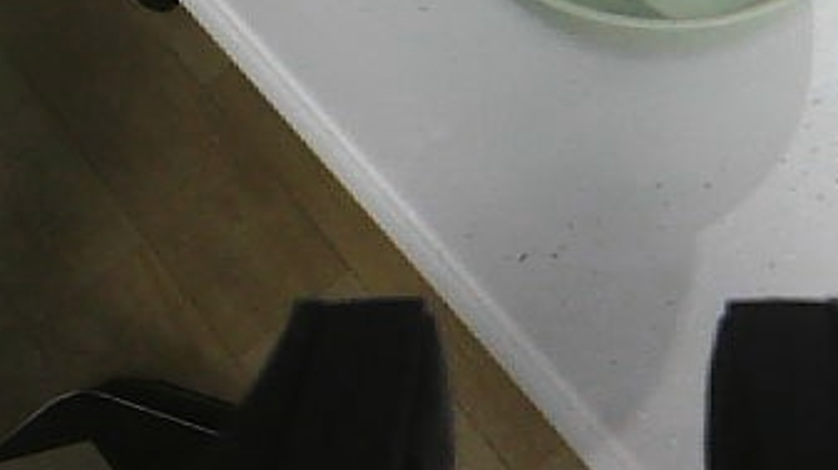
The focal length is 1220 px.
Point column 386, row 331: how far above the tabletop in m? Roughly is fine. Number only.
0.24

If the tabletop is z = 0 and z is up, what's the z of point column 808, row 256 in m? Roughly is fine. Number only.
0.00

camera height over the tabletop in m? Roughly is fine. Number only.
0.34

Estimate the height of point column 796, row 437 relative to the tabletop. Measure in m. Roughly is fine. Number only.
0.24

